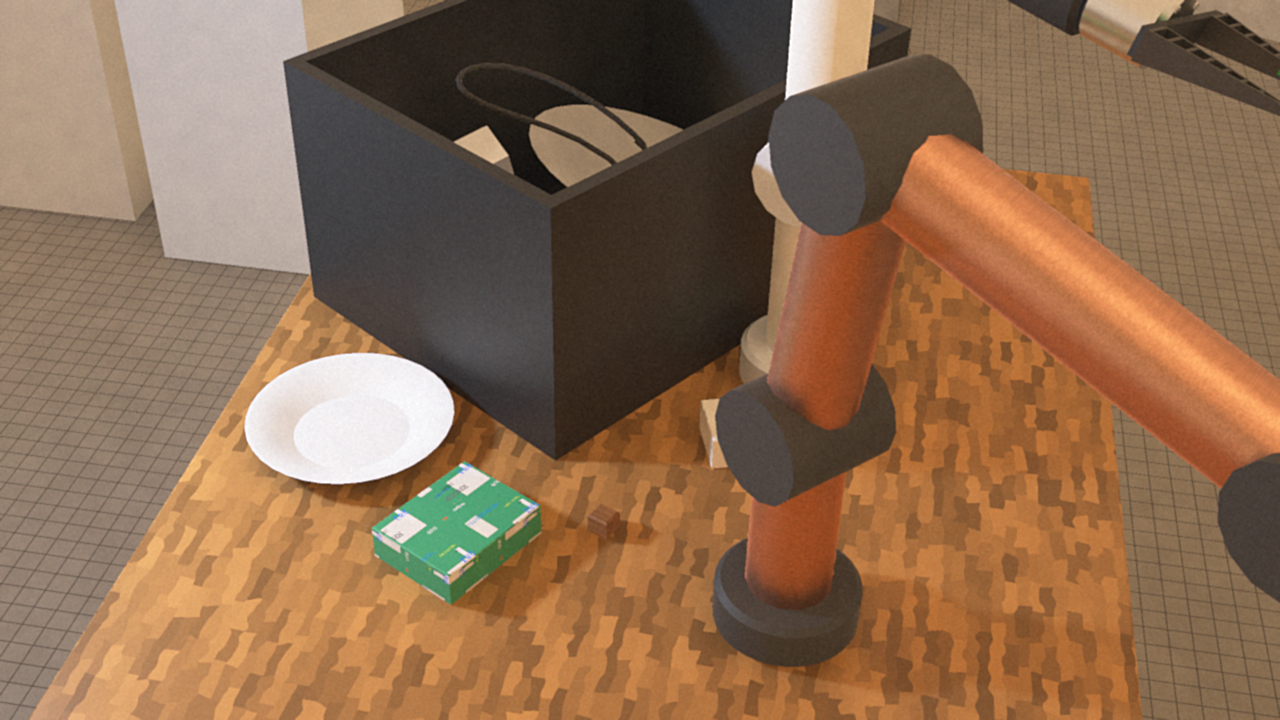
Prompt: Is the distance from the camera to the spot at column 231, row 387 smaller than the distance from the camera to the block seen at column 603, row 521?
[1] Yes [2] No
Response: 2

Prompt: How far is the plate seen at column 349, row 418 from where the picture was taken?
[1] 119.1cm [2] 258.3cm
Response: 1

Prompt: I'd like the distance from the camera to the spot at column 781, row 48.
[1] 135.5cm [2] 64.7cm
Response: 1

Prompt: Is distance camera to the box seen at column 457, row 531 smaller than 50cm?
[1] No [2] Yes
Response: 1

Prompt: Camera-to-spot at column 1224, row 655 range?
[1] 196.5cm [2] 411.5cm [3] 93.8cm [4] 862.0cm
Response: 1

Prompt: Estimate depth: the spot at column 888, row 396.
[1] 49.3cm [2] 26.2cm [3] 92.7cm [4] 13.9cm
Response: 3

